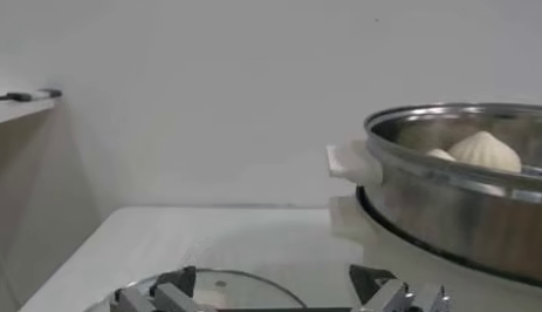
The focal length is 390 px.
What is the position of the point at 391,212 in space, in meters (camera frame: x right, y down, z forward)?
(0.101, 0.048, 0.324)

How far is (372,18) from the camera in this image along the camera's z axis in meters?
0.623

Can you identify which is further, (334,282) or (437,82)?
(437,82)

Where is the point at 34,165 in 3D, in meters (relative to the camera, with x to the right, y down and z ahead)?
(-0.458, 0.019, 0.720)

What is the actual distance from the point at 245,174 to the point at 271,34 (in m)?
0.244

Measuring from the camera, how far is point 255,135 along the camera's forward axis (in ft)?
2.251

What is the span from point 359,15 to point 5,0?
23.19 inches

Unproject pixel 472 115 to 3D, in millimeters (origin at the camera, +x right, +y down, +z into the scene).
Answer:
(243, -48, 478)

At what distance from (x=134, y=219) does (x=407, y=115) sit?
0.486 metres

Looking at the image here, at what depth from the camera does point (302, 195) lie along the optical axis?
0.714 m

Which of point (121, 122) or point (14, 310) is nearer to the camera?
point (121, 122)

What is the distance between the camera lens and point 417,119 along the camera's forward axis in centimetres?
46.9

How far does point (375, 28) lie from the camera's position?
2.059 ft

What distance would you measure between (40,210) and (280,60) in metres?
0.557

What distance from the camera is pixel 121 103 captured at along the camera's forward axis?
0.681m

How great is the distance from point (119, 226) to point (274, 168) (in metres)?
0.291

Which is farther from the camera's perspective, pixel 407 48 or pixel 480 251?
pixel 407 48

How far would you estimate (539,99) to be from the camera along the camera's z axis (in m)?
0.648

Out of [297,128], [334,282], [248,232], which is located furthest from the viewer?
[297,128]

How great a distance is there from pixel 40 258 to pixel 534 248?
0.859m

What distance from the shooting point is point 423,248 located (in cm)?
29.3

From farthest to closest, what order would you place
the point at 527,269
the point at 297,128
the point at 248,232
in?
the point at 297,128
the point at 248,232
the point at 527,269

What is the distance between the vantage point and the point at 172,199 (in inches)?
28.67
